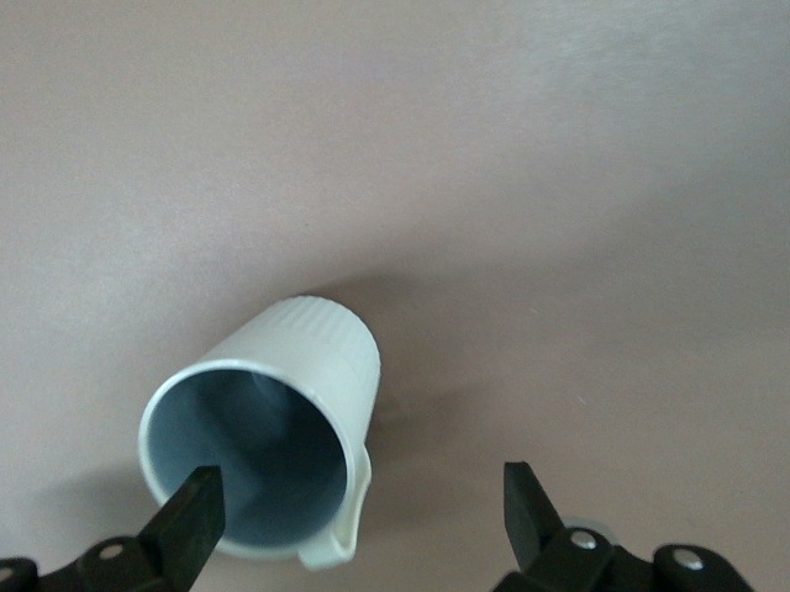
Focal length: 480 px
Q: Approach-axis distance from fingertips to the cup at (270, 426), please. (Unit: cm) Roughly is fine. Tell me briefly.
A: 7 centimetres in the pointing direction.
